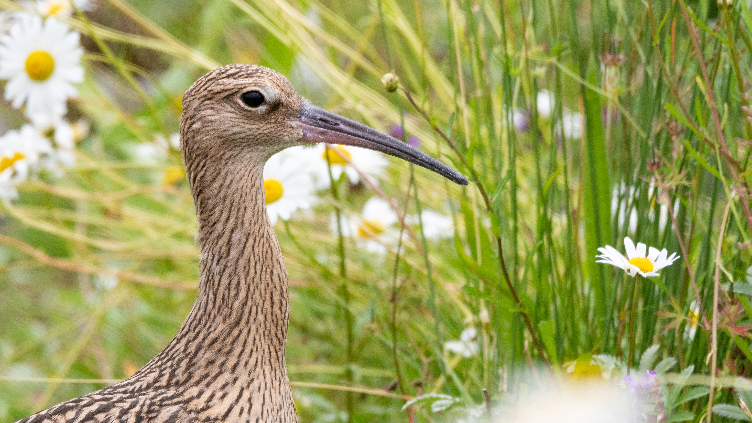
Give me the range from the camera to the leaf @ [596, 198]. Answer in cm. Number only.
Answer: 75.9
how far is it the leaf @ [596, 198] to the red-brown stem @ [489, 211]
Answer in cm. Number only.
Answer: 12.7
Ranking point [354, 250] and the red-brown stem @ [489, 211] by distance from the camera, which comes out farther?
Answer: point [354, 250]
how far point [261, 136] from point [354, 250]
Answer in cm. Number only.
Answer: 27.3
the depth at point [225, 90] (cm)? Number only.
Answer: 70.1
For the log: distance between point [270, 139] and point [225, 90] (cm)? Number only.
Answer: 3.9
